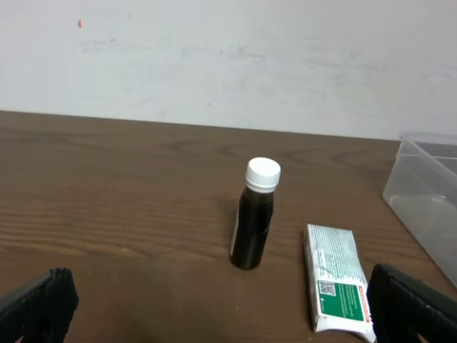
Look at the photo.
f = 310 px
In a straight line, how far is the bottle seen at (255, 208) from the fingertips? Approx. 7.4 inches.
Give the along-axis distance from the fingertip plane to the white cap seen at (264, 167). Approx. 6.9 inches.
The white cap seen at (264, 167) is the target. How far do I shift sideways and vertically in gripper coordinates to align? Right: 1.7 inches; down: 1.7 inches.
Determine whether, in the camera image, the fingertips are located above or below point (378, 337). Above.
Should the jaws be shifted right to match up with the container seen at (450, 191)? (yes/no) Yes.
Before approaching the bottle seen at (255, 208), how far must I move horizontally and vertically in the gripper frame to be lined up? Right: 1.5 inches; down: 3.2 inches.
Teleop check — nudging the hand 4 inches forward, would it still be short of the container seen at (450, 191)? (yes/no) Yes.
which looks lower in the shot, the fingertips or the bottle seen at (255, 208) The fingertips.
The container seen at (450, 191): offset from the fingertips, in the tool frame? Right: 10.0 inches; down: 3.6 inches; forward: 8.5 inches.
